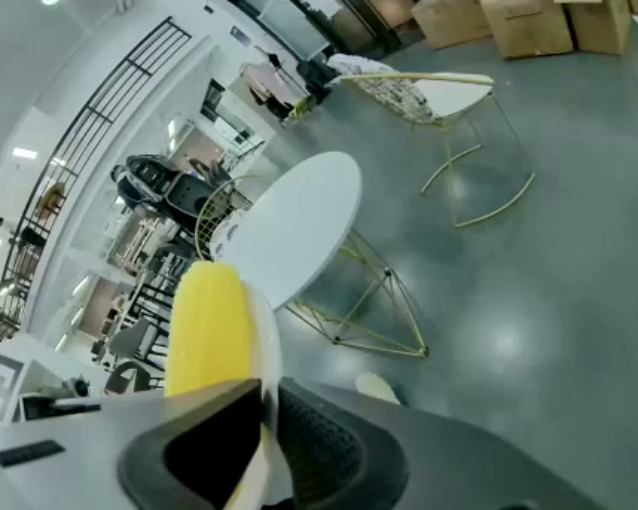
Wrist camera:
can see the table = yes
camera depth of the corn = 11.1 cm
